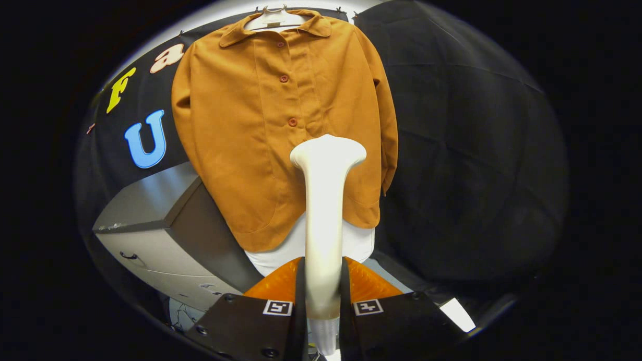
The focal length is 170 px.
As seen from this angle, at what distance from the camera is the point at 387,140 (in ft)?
1.18

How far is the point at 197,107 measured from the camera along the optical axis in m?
0.21

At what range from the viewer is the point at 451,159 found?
1.585ft

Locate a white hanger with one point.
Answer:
(274, 17)

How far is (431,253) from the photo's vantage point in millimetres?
635

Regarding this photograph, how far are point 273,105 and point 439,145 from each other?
0.58 metres

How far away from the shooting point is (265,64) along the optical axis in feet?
0.71

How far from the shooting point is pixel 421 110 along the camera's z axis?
54.2cm

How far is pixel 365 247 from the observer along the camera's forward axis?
410mm

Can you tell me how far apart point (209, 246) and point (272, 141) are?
0.25 m

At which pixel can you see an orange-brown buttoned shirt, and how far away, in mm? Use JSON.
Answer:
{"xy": [278, 127], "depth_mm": 271}

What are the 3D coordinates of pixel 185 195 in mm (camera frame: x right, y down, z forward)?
(-215, 24, 206)

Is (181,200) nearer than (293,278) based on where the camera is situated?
No

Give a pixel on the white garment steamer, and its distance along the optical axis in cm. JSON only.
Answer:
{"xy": [325, 200], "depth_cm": 13.6}

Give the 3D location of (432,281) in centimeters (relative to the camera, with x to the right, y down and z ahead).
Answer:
(61.9, 63.6, 62.6)

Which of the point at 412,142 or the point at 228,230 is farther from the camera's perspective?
the point at 412,142

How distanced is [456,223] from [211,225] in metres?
0.80

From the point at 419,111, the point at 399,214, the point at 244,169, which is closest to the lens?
the point at 244,169

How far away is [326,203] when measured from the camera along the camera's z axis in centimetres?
13.5

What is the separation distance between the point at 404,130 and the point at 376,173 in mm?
463
